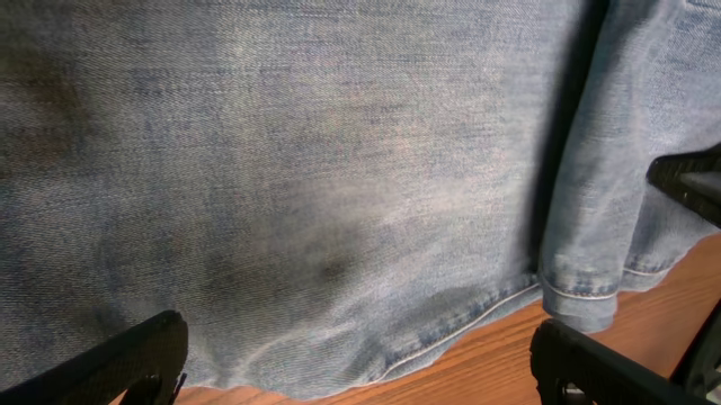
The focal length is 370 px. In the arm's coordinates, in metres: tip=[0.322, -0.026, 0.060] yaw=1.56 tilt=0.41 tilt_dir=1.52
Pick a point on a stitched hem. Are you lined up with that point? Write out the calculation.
Stitched hem: pixel (580, 295)
Where the gripper would land: (292, 211)
Gap right in the image ≈ 0.161 m
Gap up in the image ≈ -0.073 m
Image right, in the arm's axes = (cos(yaw), sin(yaw)) = (cos(1.56), sin(1.56)) = (0.011, 1.000)
Image up, in the arm's axes = (-sin(yaw), cos(yaw)) = (-1.000, 0.011)
Move = gap right × image right + gap up × image up = 0.161 × (0.011, 1.000) + (-0.073) × (-1.000, 0.011) = (0.075, 0.160) m
Target = tip + move = (0.322, -0.026) + (0.075, 0.160) = (0.397, 0.134) m
Length of the move = √(0.075² + 0.160²) = 0.177 m
Lined up (within 0.02 m)? 0.177 ≥ 0.02, so no
